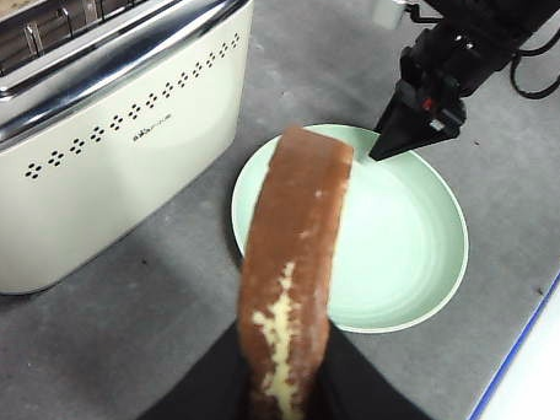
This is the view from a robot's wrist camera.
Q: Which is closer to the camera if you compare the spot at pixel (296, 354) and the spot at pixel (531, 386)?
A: the spot at pixel (296, 354)
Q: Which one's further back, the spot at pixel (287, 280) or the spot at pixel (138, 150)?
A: the spot at pixel (138, 150)
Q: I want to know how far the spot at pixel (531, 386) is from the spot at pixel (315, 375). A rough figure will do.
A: 41 cm
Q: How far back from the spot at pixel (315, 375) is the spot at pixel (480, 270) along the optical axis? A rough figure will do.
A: 40 cm
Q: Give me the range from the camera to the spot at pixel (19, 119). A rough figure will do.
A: 28 cm
